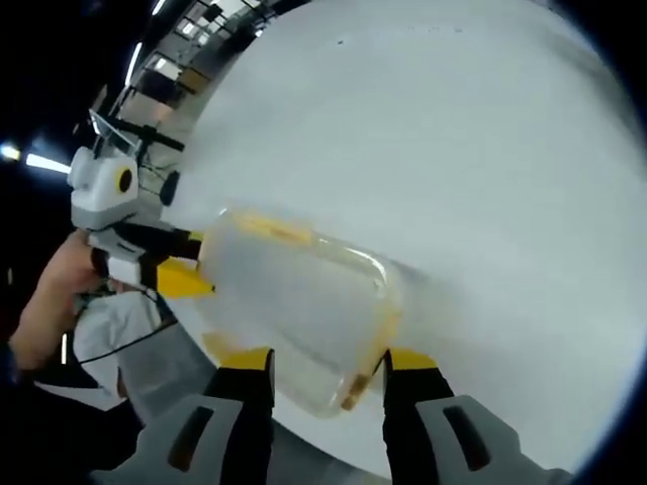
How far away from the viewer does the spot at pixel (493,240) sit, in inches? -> 5.2 in.
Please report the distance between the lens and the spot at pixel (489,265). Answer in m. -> 0.132 m.
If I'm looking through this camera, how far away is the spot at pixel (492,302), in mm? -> 127 mm.
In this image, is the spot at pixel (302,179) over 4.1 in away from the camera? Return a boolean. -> True
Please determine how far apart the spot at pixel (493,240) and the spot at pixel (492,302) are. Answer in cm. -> 4.9 cm.
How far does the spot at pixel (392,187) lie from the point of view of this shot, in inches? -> 7.1 in.
